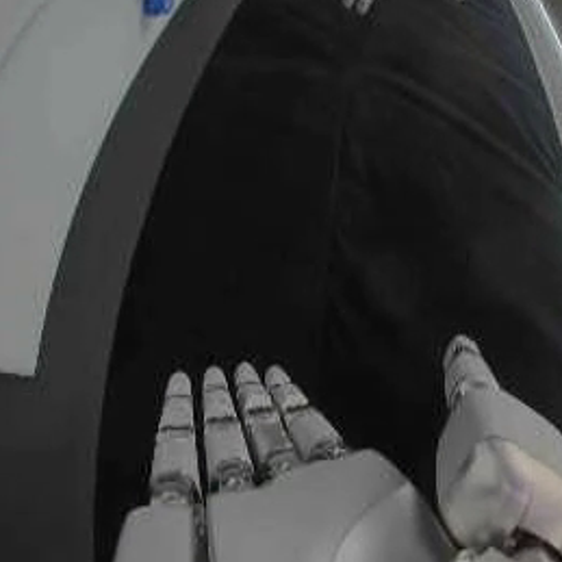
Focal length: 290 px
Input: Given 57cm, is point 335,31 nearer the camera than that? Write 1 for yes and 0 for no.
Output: 0
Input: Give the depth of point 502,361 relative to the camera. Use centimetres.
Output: 65.1
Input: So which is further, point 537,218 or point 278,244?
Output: point 537,218
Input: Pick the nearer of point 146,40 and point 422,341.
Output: point 146,40
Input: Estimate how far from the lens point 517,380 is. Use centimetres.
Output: 63.7
